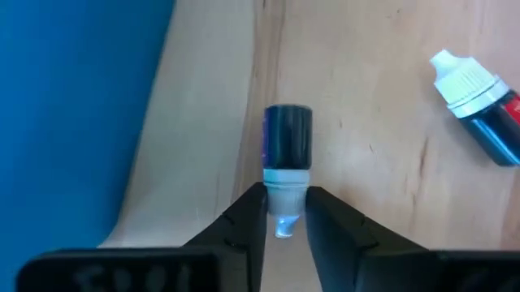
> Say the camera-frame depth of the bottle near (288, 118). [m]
approximately 0.094 m
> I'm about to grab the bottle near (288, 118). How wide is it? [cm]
approximately 1.6 cm
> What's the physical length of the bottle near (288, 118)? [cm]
approximately 4.9 cm
